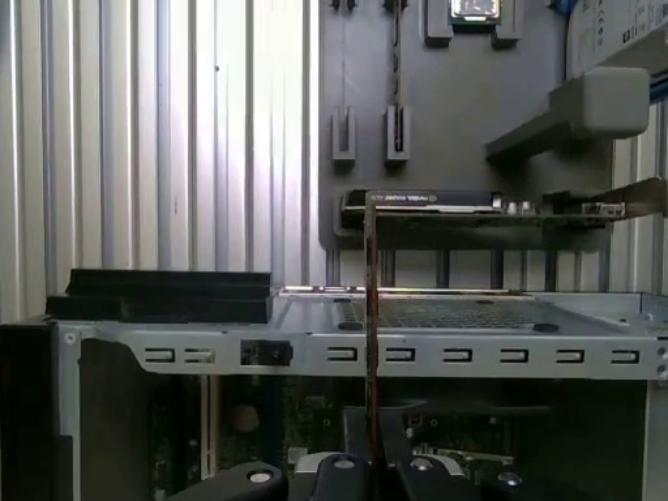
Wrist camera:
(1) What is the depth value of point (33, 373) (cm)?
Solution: Roughly 19.3 centimeters.
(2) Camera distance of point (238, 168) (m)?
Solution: I'd say 0.360 meters.
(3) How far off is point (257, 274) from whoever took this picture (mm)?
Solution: It's about 230 millimeters away.
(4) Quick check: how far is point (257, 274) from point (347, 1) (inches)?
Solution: 8.6 inches or so.
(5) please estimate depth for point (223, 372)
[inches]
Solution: 7.6 inches from the camera.
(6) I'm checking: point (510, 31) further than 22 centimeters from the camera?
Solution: yes
